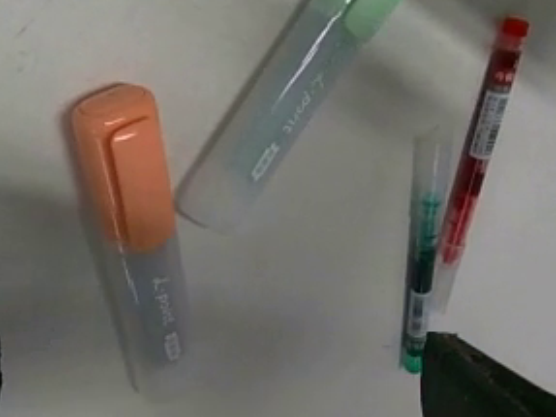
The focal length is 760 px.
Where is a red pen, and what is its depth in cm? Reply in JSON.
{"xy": [504, 61], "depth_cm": 30.5}
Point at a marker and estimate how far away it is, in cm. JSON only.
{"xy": [117, 127], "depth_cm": 19.7}
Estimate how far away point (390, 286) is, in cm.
34.7
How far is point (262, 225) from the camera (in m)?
0.271
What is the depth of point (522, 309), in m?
0.456
